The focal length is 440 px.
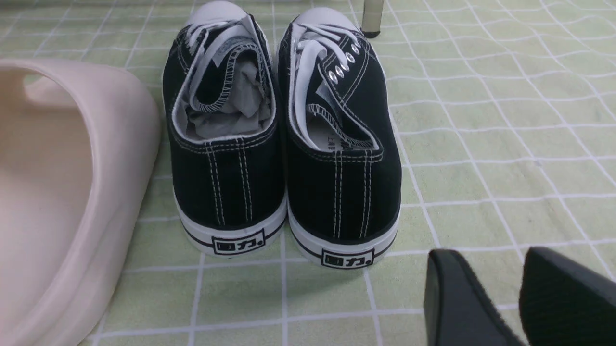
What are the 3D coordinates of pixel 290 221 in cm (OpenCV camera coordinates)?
(-1.5, 2.3, 24.8)

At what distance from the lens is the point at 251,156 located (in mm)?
205

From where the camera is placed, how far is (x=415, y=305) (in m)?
0.245

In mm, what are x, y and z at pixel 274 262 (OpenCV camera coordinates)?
(-24, 47, 248)

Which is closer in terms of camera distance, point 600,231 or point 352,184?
point 352,184

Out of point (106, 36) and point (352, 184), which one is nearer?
point (352, 184)

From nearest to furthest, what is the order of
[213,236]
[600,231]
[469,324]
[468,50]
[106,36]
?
[469,324]
[213,236]
[600,231]
[106,36]
[468,50]

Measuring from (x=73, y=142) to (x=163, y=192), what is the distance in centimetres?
6.9

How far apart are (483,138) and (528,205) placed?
3.15 inches

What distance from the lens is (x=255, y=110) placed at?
0.754 ft

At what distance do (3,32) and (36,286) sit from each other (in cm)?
25.7

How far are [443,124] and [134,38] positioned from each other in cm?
28.5

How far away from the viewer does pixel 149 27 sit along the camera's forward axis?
16.11 inches

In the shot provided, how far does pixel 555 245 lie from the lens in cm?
30.1

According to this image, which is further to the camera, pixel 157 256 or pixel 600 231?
pixel 600 231

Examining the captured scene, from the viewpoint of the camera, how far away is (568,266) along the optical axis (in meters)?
0.097

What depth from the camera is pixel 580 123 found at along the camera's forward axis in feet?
1.418

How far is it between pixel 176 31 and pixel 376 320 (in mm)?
325

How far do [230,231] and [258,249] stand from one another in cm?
2.9

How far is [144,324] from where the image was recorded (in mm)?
209

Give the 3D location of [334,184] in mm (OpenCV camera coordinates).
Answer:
(8, 2, 209)

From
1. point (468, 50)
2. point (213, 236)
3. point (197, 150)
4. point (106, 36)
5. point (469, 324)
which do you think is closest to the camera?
point (469, 324)

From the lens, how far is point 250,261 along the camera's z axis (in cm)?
24.5
